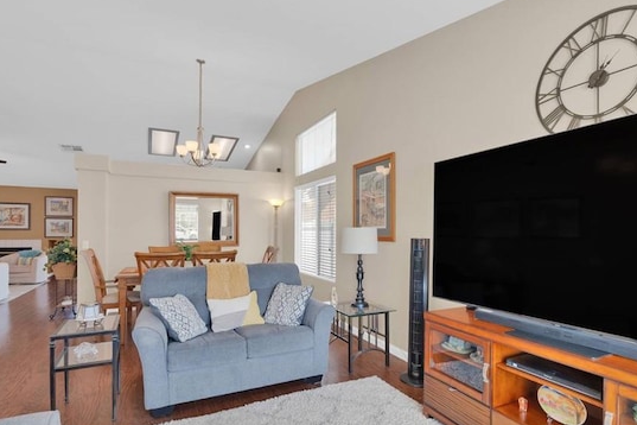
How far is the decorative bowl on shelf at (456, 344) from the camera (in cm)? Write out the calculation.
Opposite edges: (443, 340), (474, 351)
True size ≈ 20.8 cm
Size in pixels = √((474 − 443)² + (351 − 340)²) = 33 px
Focal length ≈ 350 px
Depth = focal length × true size / size in pixels = 350 × 20.8 / 33 = 220.6 cm
